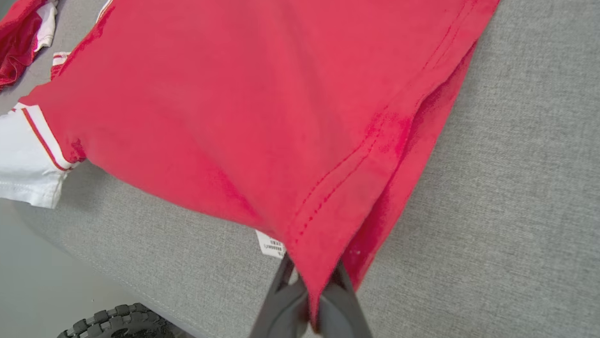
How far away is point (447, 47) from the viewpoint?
19.6 cm

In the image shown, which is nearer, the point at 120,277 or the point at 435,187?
the point at 435,187

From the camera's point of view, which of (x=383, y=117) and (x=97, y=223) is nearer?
(x=383, y=117)

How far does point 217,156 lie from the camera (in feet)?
0.693

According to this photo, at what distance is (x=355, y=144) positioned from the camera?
0.182m

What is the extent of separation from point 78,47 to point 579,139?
41.0 centimetres

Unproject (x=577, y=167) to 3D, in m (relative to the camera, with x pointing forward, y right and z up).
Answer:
(0.155, 0.141, 0.001)

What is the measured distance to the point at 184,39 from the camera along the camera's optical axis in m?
0.268

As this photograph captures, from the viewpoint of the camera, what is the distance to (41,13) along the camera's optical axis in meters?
0.418

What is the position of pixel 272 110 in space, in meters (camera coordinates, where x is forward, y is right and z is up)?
(0.213, -0.018, 0.038)

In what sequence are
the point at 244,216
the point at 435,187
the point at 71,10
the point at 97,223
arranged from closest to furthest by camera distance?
the point at 435,187
the point at 244,216
the point at 97,223
the point at 71,10

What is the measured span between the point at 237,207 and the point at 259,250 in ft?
0.111

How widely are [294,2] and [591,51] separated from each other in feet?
0.609

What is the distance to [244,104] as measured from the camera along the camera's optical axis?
223 mm

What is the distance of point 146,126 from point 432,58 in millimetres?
202

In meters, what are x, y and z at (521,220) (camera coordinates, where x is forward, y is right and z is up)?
(0.154, 0.113, -0.026)

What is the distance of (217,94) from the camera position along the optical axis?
23.4cm

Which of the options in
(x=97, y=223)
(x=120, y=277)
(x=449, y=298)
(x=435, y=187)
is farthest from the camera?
(x=97, y=223)

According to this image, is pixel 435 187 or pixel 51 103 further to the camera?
pixel 51 103

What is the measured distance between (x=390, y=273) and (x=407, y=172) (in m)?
0.057

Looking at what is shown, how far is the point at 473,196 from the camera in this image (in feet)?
0.552

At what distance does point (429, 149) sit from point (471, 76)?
59 mm

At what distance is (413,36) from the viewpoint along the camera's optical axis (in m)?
0.206
